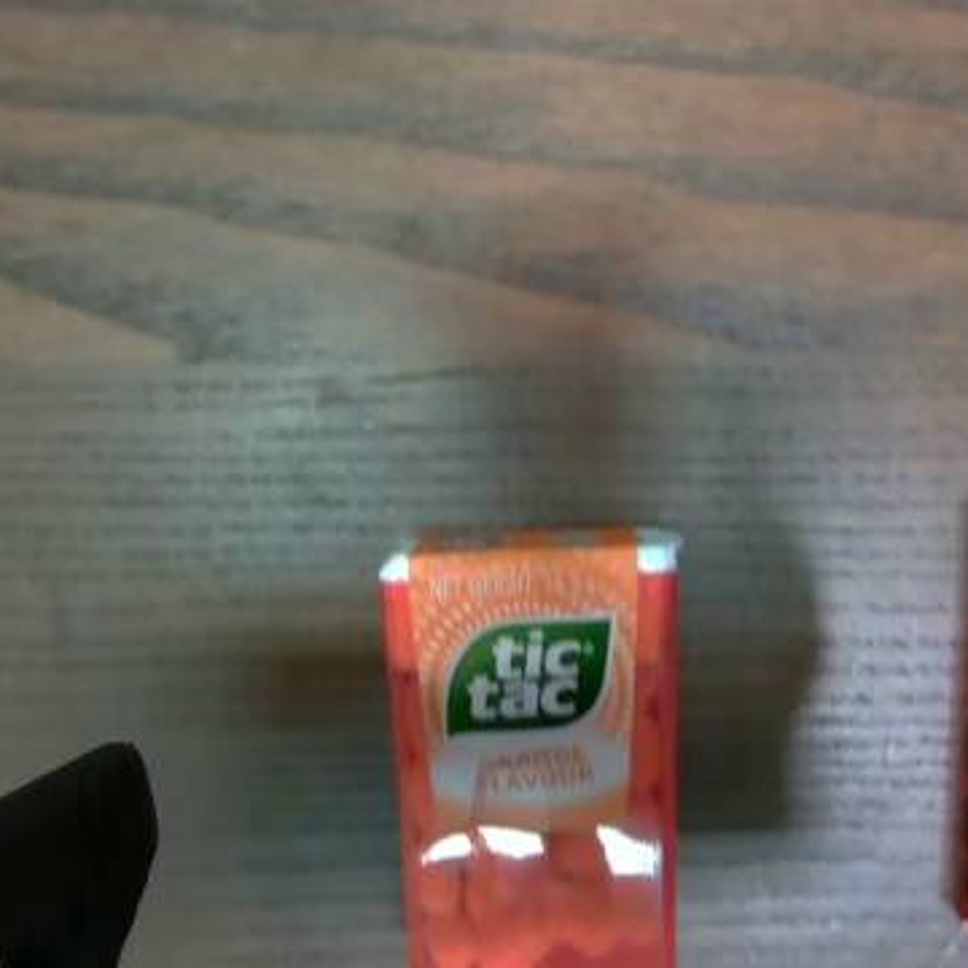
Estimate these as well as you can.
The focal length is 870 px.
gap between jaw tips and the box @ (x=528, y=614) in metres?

0.024m

